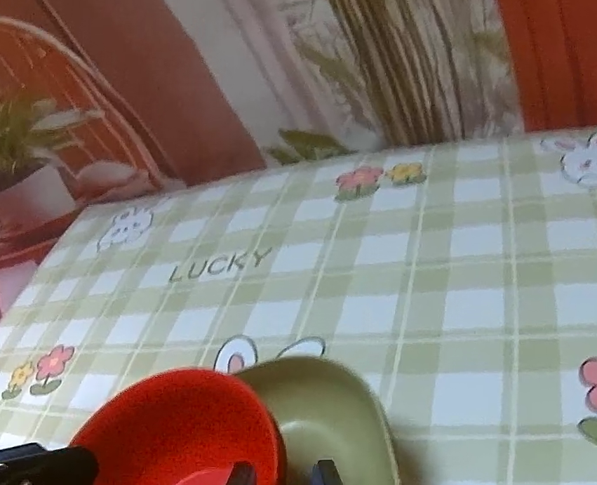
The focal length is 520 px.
(1) Now determine: pixel (215, 256) or pixel (307, 147), which is farther from the camera?
Solution: Pixel (307, 147).
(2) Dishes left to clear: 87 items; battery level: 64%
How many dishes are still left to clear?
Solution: There are 87 items left to clear.
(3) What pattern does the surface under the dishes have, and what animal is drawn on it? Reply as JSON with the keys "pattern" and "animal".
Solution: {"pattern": "checked", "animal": "rabbit"}
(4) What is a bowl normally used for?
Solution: Holding food
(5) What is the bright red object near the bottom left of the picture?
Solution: It is a red bowl.
(6) Estimate the camera's range to the red bowl near (180, 443).
Solution: Approximately 211 mm.
